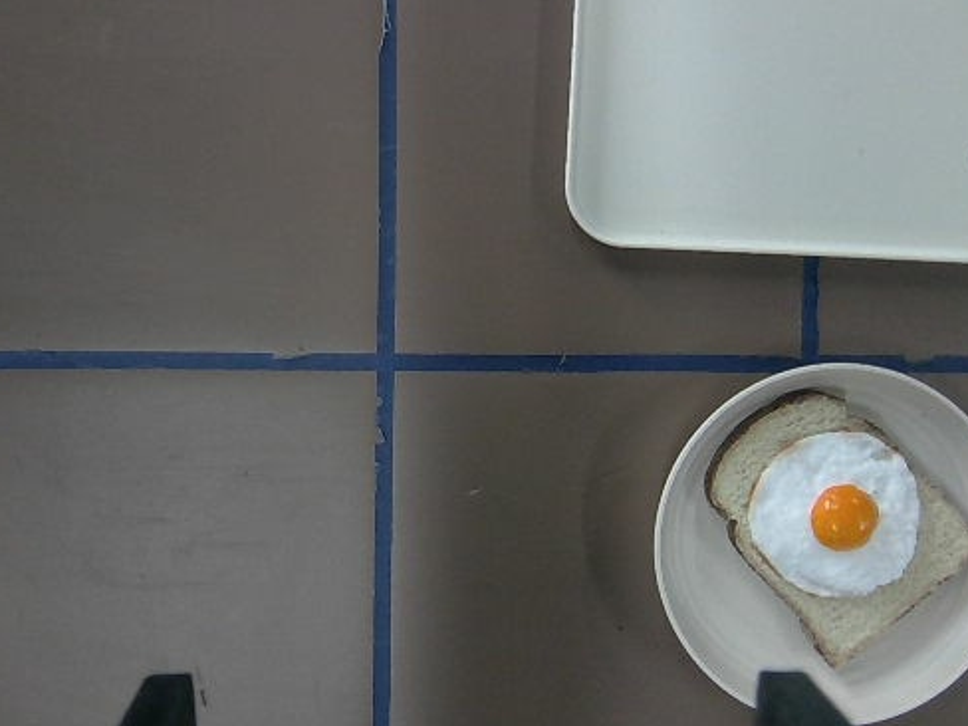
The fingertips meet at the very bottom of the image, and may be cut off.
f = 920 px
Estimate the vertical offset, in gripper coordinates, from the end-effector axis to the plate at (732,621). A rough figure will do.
Move the gripper 13 cm down.
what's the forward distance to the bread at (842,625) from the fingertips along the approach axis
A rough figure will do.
Looks like 34 cm.
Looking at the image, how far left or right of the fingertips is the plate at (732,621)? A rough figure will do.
Probably 18 cm to the right.
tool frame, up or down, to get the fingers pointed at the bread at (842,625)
Shift down.
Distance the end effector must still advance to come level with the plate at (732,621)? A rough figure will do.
35 cm in the pointing direction.
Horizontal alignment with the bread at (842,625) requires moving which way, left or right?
Confirmed: right.
